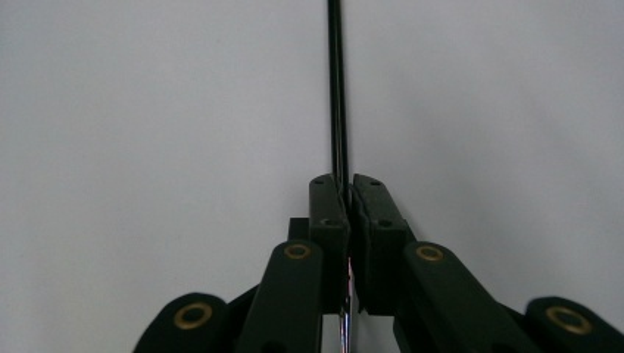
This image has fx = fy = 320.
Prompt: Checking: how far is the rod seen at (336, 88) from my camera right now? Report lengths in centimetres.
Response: ~12.6 centimetres

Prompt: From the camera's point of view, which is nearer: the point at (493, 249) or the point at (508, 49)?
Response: The point at (493, 249)

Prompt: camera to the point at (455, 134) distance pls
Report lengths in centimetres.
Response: ~11.9 centimetres

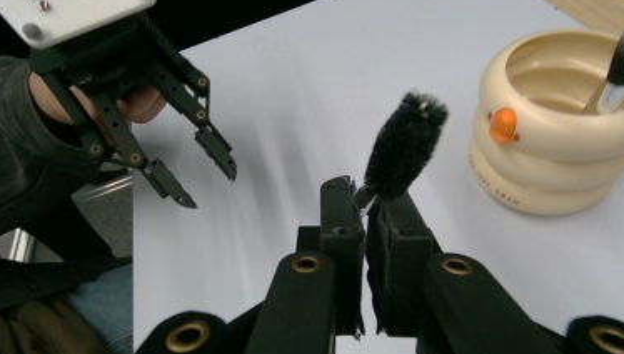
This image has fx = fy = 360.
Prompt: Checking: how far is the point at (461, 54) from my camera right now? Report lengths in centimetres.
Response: ~38.7 centimetres

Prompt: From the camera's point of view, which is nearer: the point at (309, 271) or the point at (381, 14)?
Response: The point at (309, 271)

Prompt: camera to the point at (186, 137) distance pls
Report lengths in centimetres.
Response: ~41.6 centimetres

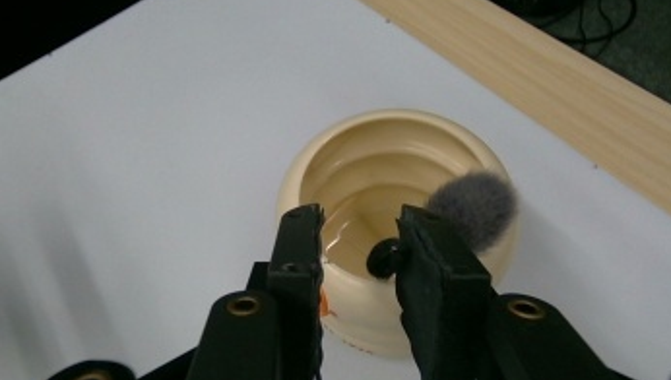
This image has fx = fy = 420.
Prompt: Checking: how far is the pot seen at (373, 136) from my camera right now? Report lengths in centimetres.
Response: ~20.7 centimetres

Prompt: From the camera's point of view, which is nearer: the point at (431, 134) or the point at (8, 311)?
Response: The point at (431, 134)

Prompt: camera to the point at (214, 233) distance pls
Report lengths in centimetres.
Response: ~28.5 centimetres

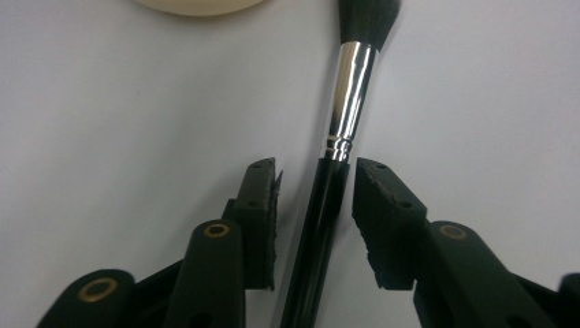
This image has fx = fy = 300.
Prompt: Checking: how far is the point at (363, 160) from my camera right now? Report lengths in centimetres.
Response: ~9.5 centimetres

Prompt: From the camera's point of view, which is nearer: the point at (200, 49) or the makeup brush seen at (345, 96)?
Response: The makeup brush seen at (345, 96)

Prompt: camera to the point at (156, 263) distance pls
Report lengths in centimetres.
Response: ~11.4 centimetres

